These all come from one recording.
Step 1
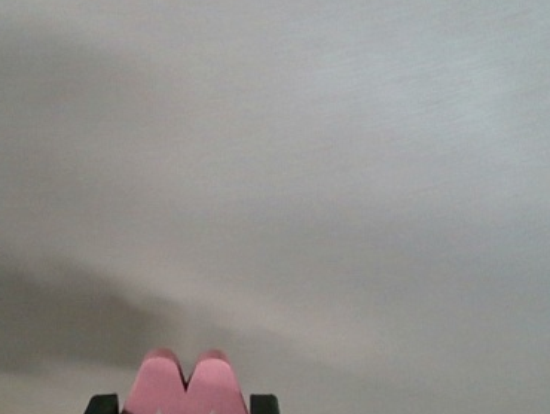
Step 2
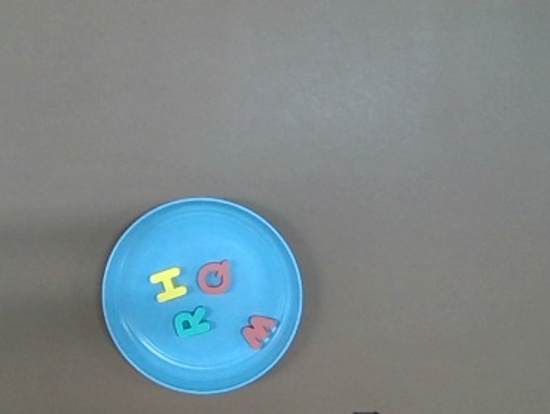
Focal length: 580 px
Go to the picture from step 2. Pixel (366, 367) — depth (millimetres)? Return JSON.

{"result_mm": 605}

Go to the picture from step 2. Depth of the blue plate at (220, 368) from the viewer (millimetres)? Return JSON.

{"result_mm": 585}

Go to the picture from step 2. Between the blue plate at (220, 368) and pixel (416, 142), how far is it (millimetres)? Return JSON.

{"result_mm": 301}

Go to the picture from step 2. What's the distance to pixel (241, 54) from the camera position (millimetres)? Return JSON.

{"result_mm": 563}

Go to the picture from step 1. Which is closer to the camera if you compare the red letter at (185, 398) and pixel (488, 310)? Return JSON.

{"result": "red letter at (185, 398)"}

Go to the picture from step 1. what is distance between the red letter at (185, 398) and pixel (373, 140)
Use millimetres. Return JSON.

{"result_mm": 104}

